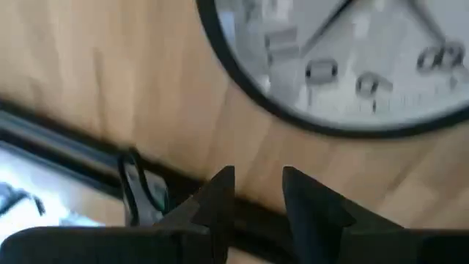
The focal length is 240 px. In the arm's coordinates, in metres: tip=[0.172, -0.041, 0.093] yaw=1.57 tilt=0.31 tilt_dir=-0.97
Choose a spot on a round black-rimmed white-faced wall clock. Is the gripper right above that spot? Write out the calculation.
Round black-rimmed white-faced wall clock: pixel (352, 66)
Going straight down, the gripper lands at: (281, 94)
Gap right in the picture: about 0.049 m
Gap up in the picture: about 0.027 m
Picture right, in the arm's axes = (cos(yaw), sin(yaw)) = (cos(1.57), sin(1.57)) = (0.001, 1.000)
Picture up, in the arm's axes = (-sin(yaw), cos(yaw)) = (-1.000, 0.001)
Move = gap right * picture right + gap up * picture up = 0.049 * (0.001, 1.000) + 0.027 * (-1.000, 0.001) = (-0.027, 0.049) m
Target = tip + move = (0.172, -0.041) + (-0.027, 0.049) = (0.145, 0.008) m
Length of the move = sqrt((-0.027)^2 + 0.049^2) = 0.056 m
Lined up (within 0.02 m)? 0.056 >= 0.02, so no
